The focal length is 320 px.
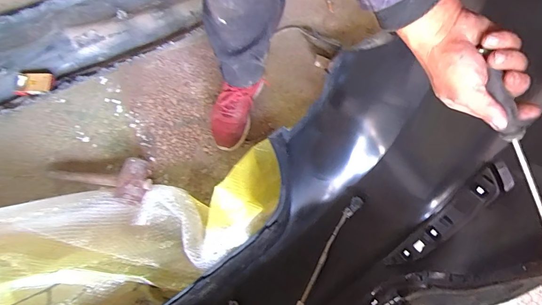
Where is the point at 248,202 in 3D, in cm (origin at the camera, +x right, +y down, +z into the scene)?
(-5.0, 11.1, 71.9)

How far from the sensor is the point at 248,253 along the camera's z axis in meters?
0.726

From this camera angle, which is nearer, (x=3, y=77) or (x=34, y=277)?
(x=34, y=277)

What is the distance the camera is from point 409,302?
0.630 metres

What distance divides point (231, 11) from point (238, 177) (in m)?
0.353

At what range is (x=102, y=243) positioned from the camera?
0.772 m

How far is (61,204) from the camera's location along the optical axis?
80.0cm

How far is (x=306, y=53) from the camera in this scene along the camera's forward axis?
3.455ft

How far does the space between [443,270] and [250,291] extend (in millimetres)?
410

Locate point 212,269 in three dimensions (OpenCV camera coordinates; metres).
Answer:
(-0.127, 0.253, 0.700)

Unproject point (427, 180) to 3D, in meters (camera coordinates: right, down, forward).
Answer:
(0.343, 0.062, 0.708)

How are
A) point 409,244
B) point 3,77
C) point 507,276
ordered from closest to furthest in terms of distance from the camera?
point 507,276 < point 409,244 < point 3,77

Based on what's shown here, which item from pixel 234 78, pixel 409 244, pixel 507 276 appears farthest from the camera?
pixel 234 78

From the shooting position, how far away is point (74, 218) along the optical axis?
2.580 ft

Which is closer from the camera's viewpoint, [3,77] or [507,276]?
[507,276]

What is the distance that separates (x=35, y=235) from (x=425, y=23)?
34.18 inches

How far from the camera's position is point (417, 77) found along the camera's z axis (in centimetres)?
62.6

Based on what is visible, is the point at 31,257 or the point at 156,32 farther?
the point at 156,32

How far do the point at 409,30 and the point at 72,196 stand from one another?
85.9 centimetres

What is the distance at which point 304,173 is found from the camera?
79.1 cm

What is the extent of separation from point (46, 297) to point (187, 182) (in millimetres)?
407

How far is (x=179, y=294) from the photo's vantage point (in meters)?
0.691

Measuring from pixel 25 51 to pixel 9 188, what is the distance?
413 mm
